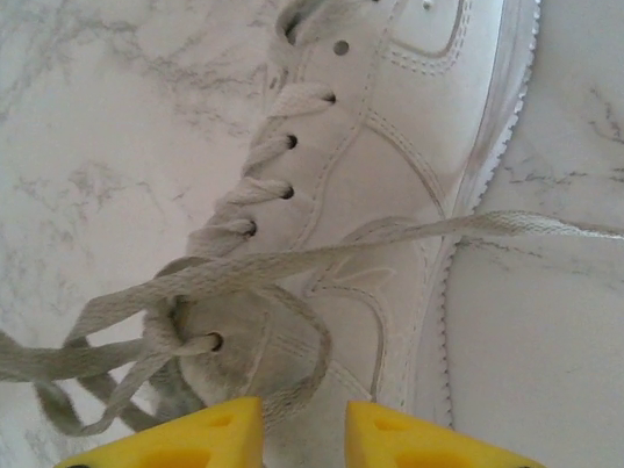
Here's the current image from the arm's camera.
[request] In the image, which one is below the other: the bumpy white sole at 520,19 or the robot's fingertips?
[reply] In the image, the robot's fingertips are below the bumpy white sole at 520,19.
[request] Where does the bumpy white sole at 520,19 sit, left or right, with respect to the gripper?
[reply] Hmm, right.
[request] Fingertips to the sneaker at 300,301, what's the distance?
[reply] roughly 2.6 cm
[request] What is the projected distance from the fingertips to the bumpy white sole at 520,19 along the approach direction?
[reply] Roughly 8.6 cm.
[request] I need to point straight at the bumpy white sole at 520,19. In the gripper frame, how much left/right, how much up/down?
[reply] Move 6.5 cm to the right and 7.7 cm up.
